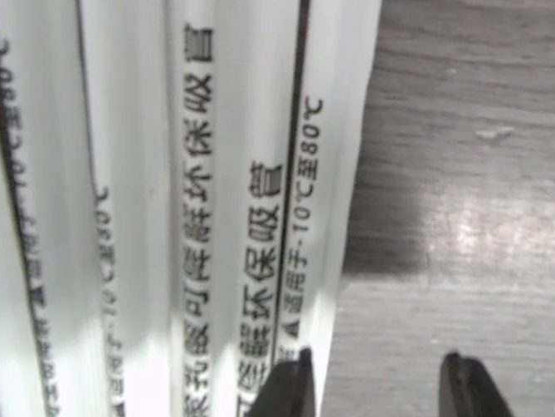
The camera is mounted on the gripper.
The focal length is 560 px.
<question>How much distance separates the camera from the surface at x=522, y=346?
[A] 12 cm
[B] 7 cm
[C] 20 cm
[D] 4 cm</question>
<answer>[A] 12 cm</answer>
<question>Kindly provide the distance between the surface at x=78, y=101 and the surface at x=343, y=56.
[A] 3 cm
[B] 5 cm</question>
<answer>[B] 5 cm</answer>
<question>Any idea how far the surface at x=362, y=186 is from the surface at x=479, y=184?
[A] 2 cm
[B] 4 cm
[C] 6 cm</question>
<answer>[A] 2 cm</answer>
